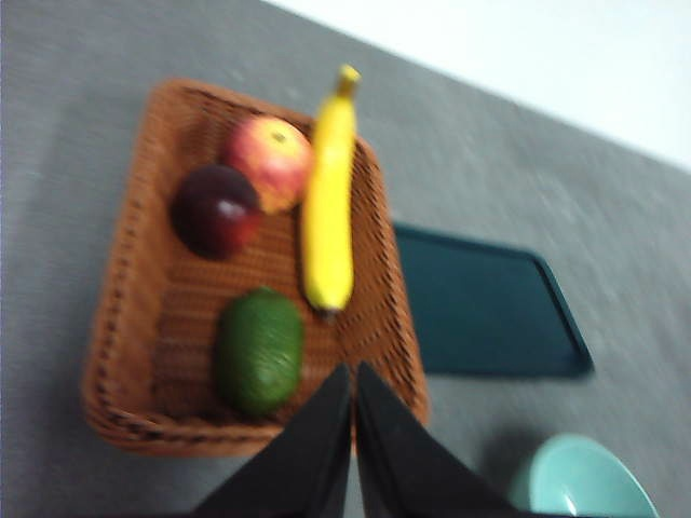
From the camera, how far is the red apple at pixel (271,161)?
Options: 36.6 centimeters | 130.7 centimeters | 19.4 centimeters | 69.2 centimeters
36.6 centimeters
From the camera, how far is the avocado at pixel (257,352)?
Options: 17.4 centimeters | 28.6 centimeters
28.6 centimeters
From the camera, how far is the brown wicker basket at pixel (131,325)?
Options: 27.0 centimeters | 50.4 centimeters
27.0 centimeters
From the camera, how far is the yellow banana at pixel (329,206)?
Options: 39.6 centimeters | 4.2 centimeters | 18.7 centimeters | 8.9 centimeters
39.6 centimeters
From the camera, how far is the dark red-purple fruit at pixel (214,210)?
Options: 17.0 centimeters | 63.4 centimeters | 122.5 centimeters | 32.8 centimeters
32.8 centimeters
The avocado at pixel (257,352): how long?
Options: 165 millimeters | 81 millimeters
81 millimeters
